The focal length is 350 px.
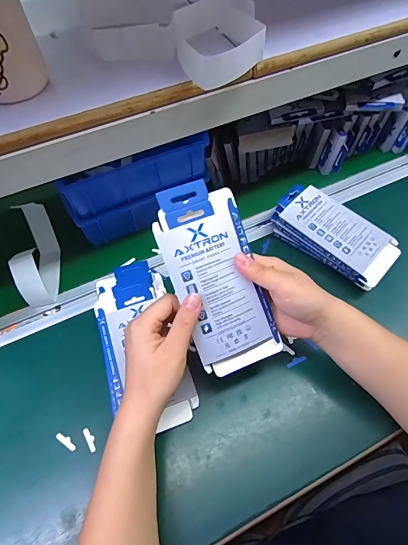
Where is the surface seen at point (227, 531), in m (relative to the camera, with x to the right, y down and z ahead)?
(0.023, 0.257, 0.347)

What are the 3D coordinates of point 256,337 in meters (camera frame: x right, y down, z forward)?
(0.053, 0.065, 0.354)

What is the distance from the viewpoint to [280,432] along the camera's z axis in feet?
1.28

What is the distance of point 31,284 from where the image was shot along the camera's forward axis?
452 mm

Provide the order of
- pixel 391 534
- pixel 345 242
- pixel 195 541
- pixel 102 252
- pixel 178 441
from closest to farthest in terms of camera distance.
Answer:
1. pixel 391 534
2. pixel 195 541
3. pixel 178 441
4. pixel 345 242
5. pixel 102 252

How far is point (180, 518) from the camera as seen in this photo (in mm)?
352

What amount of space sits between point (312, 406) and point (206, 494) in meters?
0.15

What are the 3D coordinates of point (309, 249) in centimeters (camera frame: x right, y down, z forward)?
(14.5, -3.1, 48.3)

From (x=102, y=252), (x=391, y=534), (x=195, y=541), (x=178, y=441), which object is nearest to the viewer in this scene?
(x=391, y=534)

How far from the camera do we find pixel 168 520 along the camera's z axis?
13.80 inches

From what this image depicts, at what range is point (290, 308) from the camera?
34.2cm

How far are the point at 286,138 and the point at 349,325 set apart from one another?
0.956 ft

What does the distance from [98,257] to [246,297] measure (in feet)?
0.85

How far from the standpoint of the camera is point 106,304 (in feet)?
1.50

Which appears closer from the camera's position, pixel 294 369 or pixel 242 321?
pixel 242 321

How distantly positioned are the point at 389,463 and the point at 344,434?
0.17m

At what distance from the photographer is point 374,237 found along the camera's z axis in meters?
0.47

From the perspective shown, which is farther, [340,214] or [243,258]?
[340,214]

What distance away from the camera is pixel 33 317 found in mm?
474

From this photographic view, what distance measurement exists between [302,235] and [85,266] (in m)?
0.31

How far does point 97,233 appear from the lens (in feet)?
1.62

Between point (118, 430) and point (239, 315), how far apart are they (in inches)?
5.97

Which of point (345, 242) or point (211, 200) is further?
point (345, 242)
